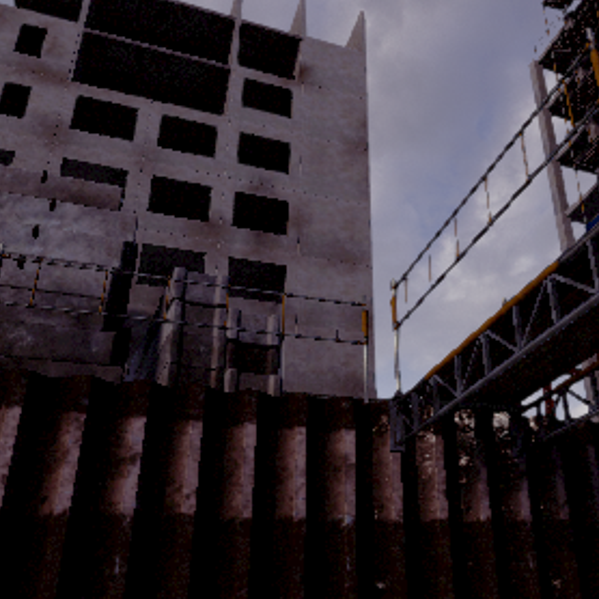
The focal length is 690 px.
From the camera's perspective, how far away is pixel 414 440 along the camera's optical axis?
736 cm

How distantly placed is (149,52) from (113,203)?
1350 inches

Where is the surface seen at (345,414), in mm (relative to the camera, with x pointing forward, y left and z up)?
(7147, -525, -1197)

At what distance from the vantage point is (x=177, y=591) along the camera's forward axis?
6.07 metres

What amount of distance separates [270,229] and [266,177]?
3947 millimetres

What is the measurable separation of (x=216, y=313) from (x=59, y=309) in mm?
1552

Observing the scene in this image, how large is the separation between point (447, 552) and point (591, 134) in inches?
1350

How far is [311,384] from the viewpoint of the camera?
3338 centimetres

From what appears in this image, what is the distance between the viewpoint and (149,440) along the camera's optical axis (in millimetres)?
6640

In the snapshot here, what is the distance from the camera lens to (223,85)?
42320 millimetres

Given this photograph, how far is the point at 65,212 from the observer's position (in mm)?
8235

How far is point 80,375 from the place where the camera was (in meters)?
6.71

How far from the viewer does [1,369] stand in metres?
7.28

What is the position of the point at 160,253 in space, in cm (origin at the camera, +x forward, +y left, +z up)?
(3629, 653, 228)

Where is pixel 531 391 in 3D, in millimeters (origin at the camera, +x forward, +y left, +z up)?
(7037, -2495, -985)

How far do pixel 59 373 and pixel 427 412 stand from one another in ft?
12.3

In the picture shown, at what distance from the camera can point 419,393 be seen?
7.10 meters
